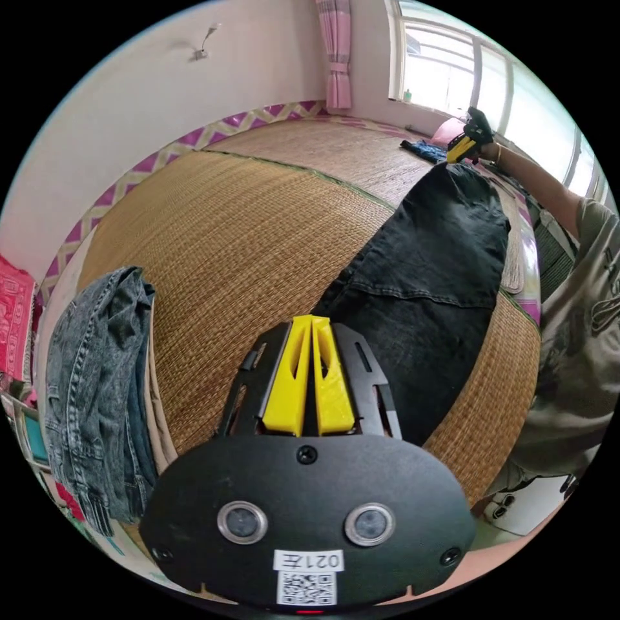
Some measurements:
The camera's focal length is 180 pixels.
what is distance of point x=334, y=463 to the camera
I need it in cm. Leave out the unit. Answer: 4.3
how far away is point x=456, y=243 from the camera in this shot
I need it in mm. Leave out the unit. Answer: 249
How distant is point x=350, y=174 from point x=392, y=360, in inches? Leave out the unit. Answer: 17.8
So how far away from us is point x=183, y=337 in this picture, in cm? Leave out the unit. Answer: 21.3
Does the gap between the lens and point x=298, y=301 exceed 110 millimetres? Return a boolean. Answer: True
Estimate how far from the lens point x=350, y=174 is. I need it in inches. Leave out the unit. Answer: 15.0
